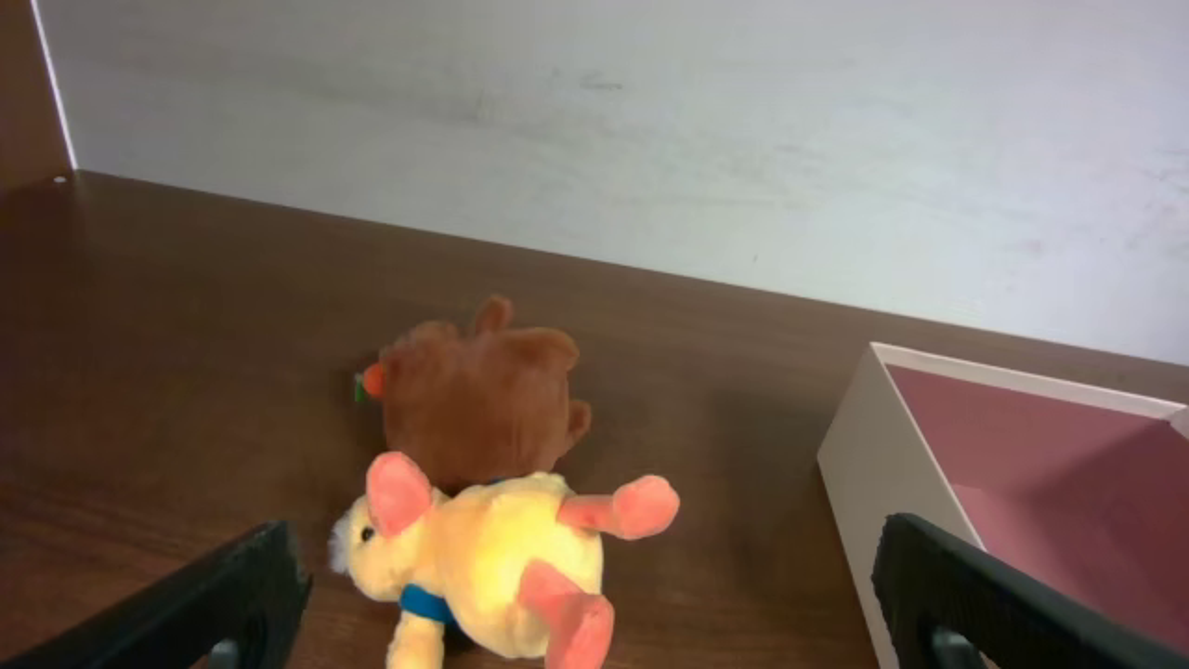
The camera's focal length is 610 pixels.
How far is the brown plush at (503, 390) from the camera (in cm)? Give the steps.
Real size ≈ 10.3 cm
Endpoints: (387, 436), (577, 361)
Size in the image = √((577 − 387)² + (436 − 361)²) = 204 px
Depth = focal length × real size ÷ size in the image = 610 × 10.3 ÷ 204 = 30.8 cm
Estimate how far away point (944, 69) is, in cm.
52.2
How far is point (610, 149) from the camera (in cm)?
57.3
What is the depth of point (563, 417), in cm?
31.8
